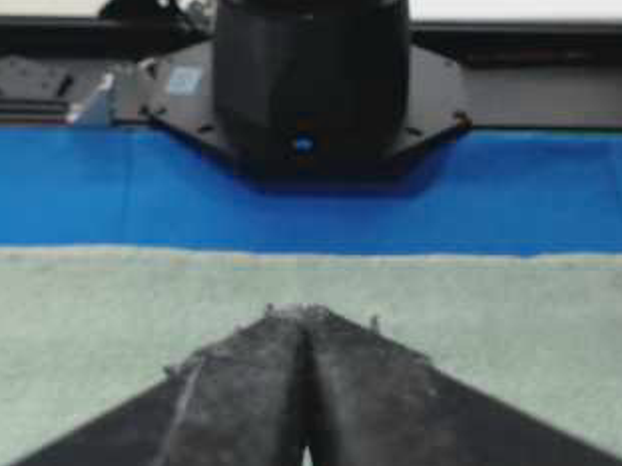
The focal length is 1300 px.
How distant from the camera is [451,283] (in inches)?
22.92

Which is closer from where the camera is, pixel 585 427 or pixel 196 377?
pixel 196 377

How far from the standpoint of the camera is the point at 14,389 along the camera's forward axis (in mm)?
514

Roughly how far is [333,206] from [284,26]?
0.09 m

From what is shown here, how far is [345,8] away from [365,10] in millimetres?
10

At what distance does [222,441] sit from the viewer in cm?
10.4

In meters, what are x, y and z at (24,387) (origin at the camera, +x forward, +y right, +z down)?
(0.516, -0.115, 0.062)

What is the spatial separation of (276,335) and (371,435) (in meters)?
0.03

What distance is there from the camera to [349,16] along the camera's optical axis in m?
0.63

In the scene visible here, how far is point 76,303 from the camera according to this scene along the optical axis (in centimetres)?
56.7

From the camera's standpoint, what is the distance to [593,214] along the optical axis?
0.64 metres

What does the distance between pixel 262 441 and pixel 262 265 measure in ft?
1.61

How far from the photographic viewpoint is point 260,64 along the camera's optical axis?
2.137ft

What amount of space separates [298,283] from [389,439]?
0.48 metres

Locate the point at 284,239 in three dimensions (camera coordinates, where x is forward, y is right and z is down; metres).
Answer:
(0.614, -0.013, 0.003)

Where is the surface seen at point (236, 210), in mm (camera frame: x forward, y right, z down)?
(636, -37, -11)

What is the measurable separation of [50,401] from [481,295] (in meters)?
0.19

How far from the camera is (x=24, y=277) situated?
0.58 m

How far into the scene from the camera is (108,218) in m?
0.63
